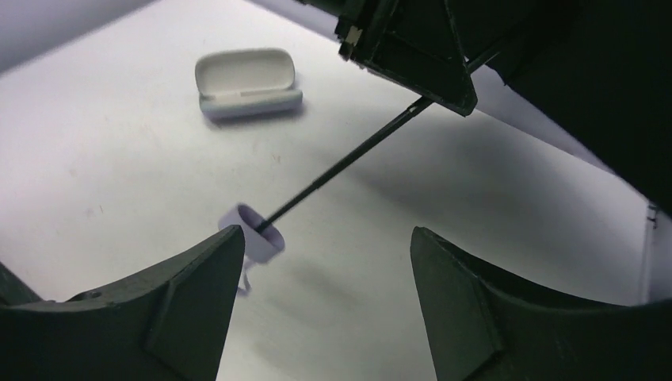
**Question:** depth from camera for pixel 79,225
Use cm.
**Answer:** About 47.9 centimetres

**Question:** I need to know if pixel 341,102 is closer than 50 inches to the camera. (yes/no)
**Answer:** Yes

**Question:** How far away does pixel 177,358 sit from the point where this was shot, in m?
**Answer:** About 0.084 metres

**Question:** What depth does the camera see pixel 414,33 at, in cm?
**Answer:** About 20.9 centimetres

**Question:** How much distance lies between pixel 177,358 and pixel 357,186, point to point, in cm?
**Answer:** About 48.6 centimetres

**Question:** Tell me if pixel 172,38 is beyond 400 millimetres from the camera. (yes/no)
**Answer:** Yes

